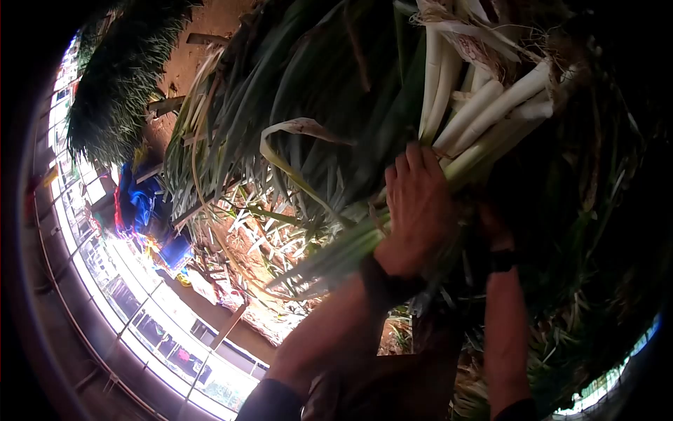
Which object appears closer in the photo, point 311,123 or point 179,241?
point 311,123

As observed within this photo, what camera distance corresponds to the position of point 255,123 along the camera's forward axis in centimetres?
33.0

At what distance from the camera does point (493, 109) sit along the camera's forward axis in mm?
190

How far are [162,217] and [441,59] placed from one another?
75.31 inches

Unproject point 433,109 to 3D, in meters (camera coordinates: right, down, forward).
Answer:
(0.119, -0.152, 0.270)

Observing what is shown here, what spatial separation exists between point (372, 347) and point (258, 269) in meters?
1.213

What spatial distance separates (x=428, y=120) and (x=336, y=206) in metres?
0.274

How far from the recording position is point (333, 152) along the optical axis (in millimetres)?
419

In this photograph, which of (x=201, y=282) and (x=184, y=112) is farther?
(x=201, y=282)

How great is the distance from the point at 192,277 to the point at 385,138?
1.773 m

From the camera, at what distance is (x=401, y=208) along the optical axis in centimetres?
26.2

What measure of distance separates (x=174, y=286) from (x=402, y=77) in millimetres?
2571

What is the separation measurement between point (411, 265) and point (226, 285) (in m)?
1.915

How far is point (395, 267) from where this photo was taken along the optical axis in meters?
0.238

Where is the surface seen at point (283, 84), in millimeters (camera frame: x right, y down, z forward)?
(-102, -194, 268)

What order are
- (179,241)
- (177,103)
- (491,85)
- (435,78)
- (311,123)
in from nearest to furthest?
(491,85) → (435,78) → (311,123) → (177,103) → (179,241)

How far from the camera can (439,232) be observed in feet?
0.788

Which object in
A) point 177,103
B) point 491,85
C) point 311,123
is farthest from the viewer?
point 177,103

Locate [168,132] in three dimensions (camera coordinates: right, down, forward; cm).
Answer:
(-123.1, -54.4, 97.0)

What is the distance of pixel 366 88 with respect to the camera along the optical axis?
1.009 ft

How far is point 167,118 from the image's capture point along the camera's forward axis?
0.898 metres

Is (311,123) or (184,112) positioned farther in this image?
(184,112)

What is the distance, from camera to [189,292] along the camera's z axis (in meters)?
1.635
